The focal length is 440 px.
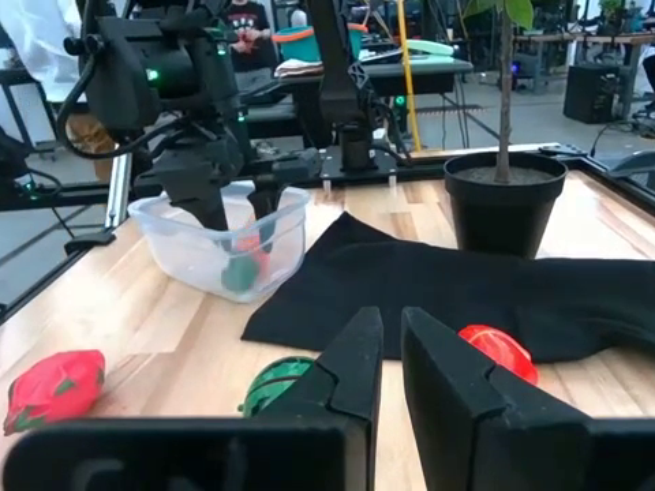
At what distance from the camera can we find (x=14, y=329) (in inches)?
17.50

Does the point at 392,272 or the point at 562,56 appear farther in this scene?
the point at 562,56

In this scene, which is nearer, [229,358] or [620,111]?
[229,358]

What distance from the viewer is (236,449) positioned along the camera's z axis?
0.116 feet

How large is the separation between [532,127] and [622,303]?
12.883ft

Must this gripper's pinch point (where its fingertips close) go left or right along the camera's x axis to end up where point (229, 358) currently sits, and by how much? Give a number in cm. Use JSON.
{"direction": "left", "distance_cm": 9.7}

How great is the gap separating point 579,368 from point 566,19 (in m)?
4.819

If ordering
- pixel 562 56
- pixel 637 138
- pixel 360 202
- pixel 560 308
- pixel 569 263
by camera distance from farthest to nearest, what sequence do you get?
pixel 562 56 > pixel 637 138 > pixel 360 202 > pixel 569 263 > pixel 560 308

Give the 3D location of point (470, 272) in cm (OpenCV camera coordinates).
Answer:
(13.7, 2.5, 41.5)

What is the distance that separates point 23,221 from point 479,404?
146.45 inches

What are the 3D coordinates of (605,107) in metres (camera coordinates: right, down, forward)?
(2.459, -1.228, 3.729)

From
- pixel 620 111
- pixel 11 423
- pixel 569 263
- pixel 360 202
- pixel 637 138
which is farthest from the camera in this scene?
pixel 620 111

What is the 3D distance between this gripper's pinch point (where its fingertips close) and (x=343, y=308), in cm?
29.8

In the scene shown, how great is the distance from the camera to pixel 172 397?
13.08 inches

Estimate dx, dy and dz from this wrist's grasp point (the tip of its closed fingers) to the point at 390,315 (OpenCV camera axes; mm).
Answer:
(38, 42, 272)

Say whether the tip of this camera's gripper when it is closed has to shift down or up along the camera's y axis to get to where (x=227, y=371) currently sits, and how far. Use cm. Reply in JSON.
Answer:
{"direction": "down", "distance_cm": 8.0}

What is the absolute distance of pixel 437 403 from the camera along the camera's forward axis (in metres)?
0.080

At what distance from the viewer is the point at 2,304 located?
48.3 centimetres

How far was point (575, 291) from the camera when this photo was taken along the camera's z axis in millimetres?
372

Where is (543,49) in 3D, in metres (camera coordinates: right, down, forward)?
(2.363, -2.140, 4.648)

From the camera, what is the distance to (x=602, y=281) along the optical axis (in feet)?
1.229

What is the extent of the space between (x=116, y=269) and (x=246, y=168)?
236 mm

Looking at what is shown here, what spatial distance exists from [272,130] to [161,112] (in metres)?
0.769

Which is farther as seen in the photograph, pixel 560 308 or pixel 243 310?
pixel 243 310

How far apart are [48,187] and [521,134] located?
3.561 m

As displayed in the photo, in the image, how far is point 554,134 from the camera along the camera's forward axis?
3.469 m

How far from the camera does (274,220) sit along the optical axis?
41.3cm
